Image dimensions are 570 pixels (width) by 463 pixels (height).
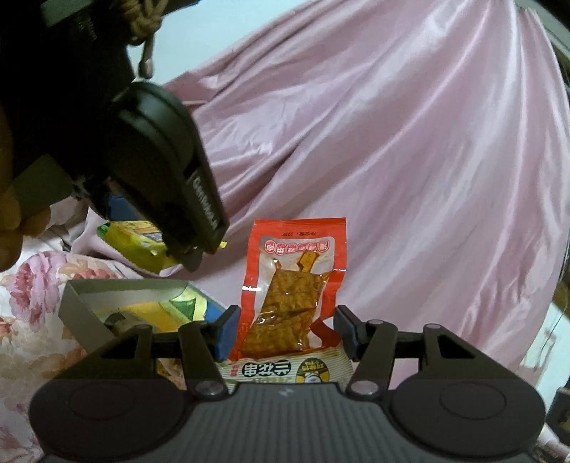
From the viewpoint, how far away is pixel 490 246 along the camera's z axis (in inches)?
19.82

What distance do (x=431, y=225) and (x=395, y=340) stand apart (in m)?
0.453

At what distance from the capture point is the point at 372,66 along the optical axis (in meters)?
0.482

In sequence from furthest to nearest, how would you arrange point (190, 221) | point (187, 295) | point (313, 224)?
point (187, 295) → point (313, 224) → point (190, 221)

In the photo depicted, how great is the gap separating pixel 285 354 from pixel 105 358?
8.6 centimetres

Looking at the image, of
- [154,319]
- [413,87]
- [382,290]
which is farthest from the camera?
[413,87]

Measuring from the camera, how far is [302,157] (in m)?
0.435

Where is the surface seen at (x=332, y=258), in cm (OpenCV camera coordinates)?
(2.8, 0.6, 16.2)

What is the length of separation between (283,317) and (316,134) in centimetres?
39.2

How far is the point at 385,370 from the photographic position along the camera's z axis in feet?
0.206

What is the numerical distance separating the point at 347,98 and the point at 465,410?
1.788ft

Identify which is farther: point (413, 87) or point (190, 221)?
point (413, 87)

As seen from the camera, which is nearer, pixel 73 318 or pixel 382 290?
pixel 73 318

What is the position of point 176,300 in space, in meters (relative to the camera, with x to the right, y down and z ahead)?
(-0.167, 0.079, 0.369)

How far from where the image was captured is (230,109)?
0.479m

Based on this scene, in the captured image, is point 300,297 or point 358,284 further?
point 358,284

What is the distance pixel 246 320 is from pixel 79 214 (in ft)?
1.238

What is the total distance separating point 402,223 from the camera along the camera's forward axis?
0.477 metres

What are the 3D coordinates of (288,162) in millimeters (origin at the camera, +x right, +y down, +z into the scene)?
(1, -147, 438)

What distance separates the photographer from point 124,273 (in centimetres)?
33.6

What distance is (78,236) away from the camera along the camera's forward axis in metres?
0.328

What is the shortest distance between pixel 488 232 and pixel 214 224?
0.609 m

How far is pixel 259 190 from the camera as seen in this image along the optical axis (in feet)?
1.444
